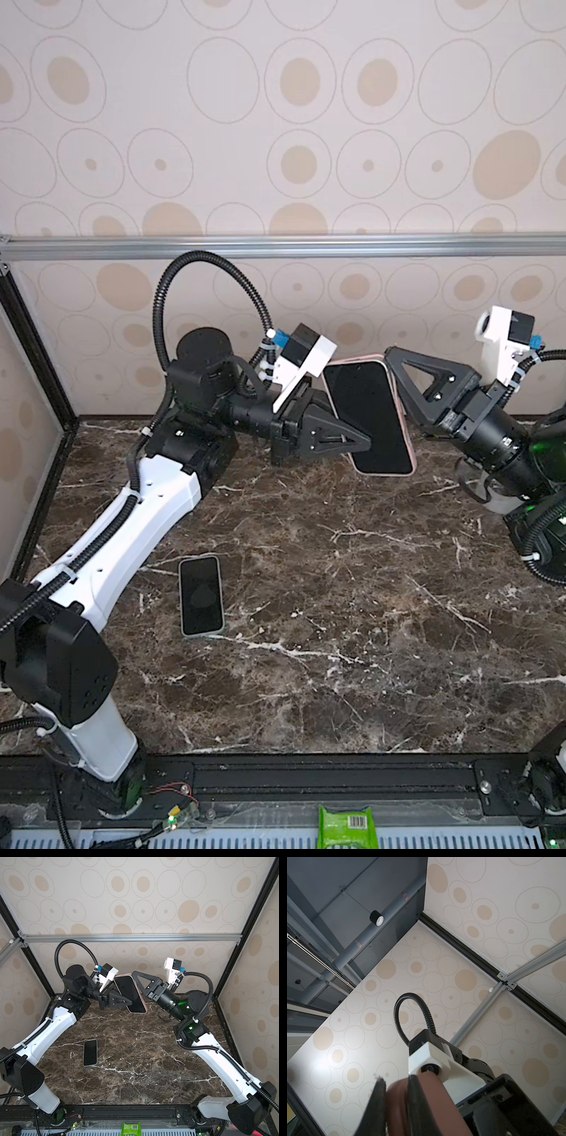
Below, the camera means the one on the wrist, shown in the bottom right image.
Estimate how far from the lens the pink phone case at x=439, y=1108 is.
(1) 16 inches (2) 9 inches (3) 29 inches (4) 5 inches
(4) 5 inches
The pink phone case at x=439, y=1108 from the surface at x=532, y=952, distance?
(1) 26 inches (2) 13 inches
(1) 26 inches
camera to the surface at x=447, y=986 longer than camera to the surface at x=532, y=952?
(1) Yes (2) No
(1) Yes
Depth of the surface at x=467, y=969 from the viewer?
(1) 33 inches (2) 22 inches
(1) 33 inches
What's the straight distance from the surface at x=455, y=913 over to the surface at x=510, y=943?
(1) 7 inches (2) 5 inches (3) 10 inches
(3) 10 inches
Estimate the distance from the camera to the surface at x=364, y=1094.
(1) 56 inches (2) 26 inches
(2) 26 inches
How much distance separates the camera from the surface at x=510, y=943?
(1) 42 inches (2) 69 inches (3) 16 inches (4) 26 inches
(4) 26 inches
